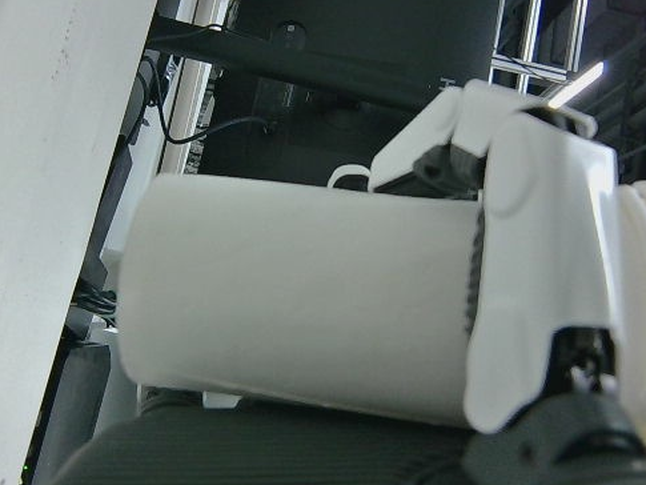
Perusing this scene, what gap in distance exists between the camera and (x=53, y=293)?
40.2 cm

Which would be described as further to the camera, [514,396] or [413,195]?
[413,195]

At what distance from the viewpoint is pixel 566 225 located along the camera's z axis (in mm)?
91

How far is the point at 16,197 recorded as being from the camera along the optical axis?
1.054ft

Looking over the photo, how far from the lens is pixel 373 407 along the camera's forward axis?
4.65 inches

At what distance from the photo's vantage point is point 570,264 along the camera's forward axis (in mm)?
89

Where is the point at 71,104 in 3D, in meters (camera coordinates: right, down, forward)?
(-0.151, -0.083, 0.363)

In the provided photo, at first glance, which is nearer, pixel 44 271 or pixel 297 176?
pixel 44 271

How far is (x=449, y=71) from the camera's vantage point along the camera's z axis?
2.336ft

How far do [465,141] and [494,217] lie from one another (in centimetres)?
1.9

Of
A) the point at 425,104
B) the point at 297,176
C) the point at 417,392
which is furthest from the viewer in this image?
the point at 297,176

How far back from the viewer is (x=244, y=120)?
67.6 centimetres

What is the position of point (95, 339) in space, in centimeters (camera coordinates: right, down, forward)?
(-24.5, 10.4, 65.8)

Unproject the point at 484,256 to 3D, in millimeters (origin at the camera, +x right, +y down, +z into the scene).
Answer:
(26, 2, 100)

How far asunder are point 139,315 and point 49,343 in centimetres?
33.8

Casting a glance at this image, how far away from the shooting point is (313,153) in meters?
0.70

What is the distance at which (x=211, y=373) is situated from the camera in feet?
0.40

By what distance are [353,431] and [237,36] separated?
0.57 m

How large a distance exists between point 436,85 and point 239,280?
63.6 centimetres

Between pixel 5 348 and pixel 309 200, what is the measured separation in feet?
0.97

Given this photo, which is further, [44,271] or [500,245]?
[44,271]

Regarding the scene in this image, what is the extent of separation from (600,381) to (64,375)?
1.752 ft

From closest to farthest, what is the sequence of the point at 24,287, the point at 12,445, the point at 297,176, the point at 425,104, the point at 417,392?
the point at 417,392
the point at 24,287
the point at 12,445
the point at 425,104
the point at 297,176
